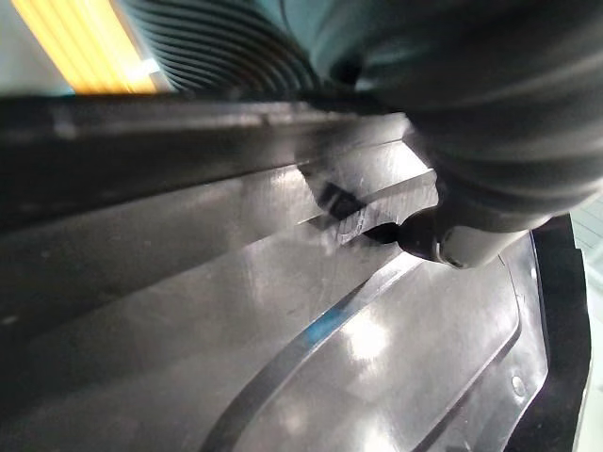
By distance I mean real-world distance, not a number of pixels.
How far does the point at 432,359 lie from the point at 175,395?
10.5 cm

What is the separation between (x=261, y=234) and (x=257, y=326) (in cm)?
3.9

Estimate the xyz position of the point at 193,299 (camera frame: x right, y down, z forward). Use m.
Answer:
(-0.029, 0.016, 0.071)

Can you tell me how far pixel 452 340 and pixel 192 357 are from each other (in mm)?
115

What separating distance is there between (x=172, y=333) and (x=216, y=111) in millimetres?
61

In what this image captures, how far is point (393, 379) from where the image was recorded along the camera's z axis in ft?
0.378

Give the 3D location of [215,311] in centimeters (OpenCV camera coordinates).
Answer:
(-2.8, 2.3, 8.5)

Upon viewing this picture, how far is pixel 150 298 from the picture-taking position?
6.2cm

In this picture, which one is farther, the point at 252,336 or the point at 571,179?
the point at 252,336

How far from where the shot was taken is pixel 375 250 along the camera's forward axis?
0.343 feet

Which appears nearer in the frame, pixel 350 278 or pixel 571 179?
pixel 571 179

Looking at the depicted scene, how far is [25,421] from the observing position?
1.53 inches

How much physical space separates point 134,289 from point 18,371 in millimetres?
23

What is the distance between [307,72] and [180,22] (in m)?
0.037

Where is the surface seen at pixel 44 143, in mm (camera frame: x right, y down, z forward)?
(-28, -10, 30)

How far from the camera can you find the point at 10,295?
0.038 meters

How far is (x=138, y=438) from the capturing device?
63mm

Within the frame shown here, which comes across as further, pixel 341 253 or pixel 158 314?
pixel 341 253

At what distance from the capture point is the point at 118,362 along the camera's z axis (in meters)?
0.061

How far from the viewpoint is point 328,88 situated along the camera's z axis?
0.183ft

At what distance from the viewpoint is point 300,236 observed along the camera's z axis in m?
0.085
